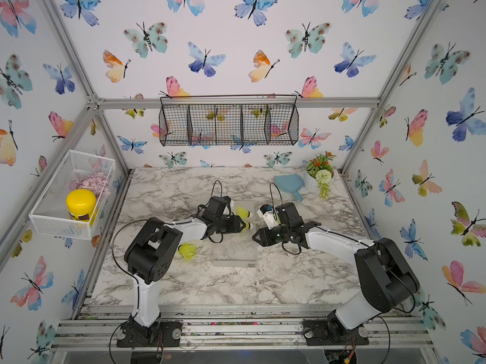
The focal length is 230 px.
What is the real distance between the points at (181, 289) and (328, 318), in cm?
50.0
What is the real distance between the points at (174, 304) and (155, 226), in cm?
41.5
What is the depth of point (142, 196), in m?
1.129
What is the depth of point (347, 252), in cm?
52.7
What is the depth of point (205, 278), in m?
0.878
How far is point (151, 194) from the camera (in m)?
1.134
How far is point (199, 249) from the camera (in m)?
0.949
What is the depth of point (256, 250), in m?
0.943
